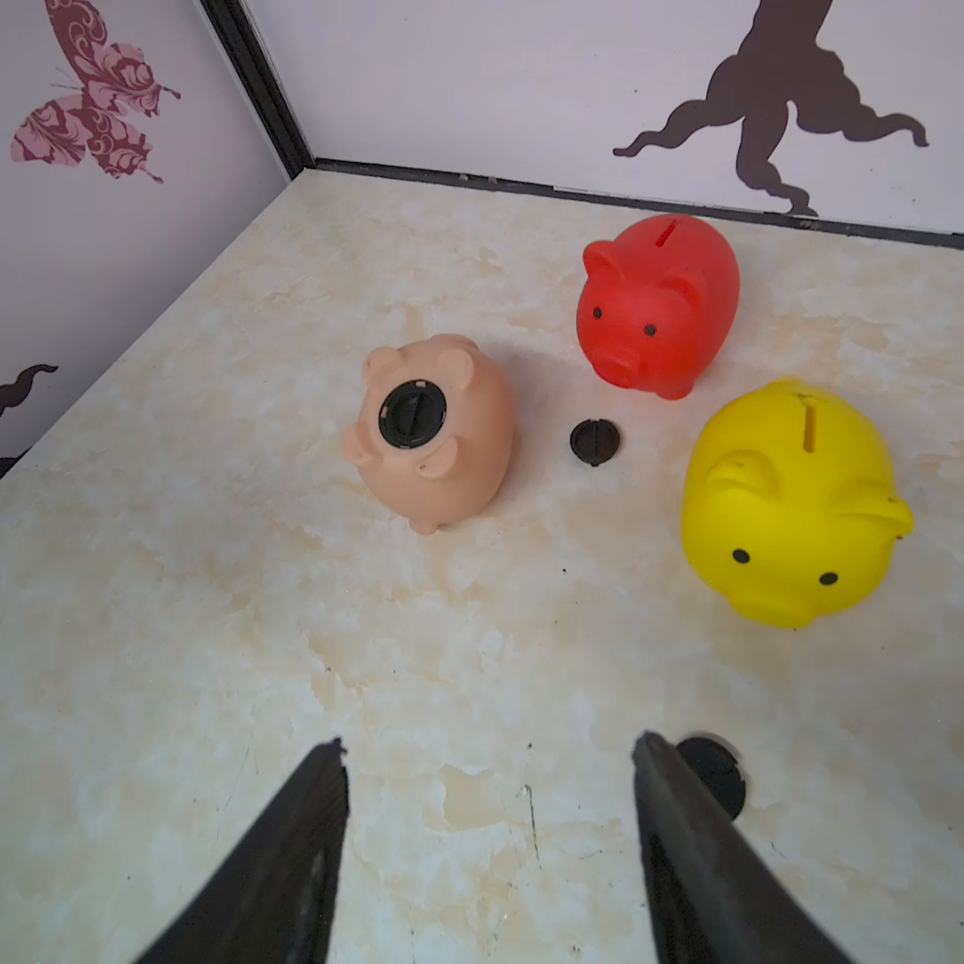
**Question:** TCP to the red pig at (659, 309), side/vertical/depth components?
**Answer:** 4.1 in to the right, 0.7 in up and 10.9 in forward in the gripper frame.

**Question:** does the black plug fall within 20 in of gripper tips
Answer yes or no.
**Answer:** yes

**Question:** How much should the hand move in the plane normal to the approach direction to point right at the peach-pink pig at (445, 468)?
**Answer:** The alignment correction needed for the peach-pink pig at (445, 468) in the gripper's frame is 1.0 in to the left and 2.0 in down.

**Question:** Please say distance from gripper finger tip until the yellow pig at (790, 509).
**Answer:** My estimate: 8.0 in.

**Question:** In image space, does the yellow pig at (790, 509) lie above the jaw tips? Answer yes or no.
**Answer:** Yes.

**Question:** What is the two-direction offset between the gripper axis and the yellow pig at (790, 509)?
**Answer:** Aligning the claw with the yellow pig at (790, 509) in the gripper's frame takes 5.3 in to the right and 1.5 in down.

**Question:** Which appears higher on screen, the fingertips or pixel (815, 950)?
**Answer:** The fingertips are higher in the image.

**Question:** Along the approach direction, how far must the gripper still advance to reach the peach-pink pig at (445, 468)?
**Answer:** Approx. 8.3 in.

